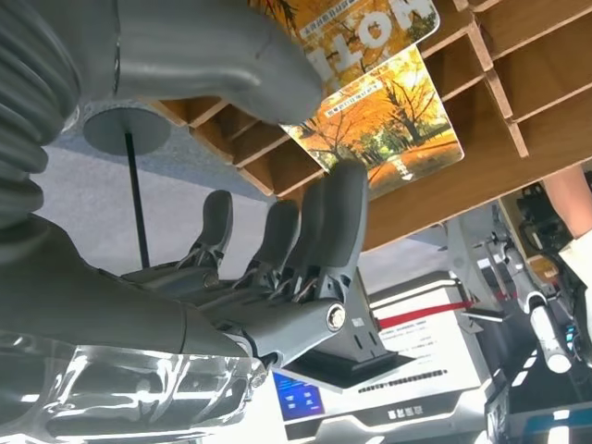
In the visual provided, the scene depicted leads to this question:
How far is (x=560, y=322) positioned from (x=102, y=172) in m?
2.094

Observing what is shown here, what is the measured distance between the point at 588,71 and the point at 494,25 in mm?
42

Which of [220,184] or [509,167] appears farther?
[220,184]

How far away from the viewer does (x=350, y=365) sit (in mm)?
1176

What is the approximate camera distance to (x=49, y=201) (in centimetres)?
163.0

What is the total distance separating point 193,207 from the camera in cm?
203.9

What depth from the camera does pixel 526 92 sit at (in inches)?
6.14

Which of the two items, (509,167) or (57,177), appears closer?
(509,167)

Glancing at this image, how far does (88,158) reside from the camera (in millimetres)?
1481

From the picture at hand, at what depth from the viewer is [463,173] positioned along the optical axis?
19.0cm

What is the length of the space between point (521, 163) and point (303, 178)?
0.100 m

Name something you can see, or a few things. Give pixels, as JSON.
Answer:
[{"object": "autumn-print room key card", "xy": [385, 121]}]

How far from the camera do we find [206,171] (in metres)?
1.792

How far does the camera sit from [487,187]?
0.604ft

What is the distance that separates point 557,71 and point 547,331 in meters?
1.960

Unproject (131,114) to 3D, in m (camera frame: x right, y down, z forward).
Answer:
(-0.546, -0.360, 1.352)

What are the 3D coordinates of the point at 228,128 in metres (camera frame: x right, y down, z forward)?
(-0.028, -0.039, 0.169)

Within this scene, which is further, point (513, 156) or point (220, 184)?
point (220, 184)
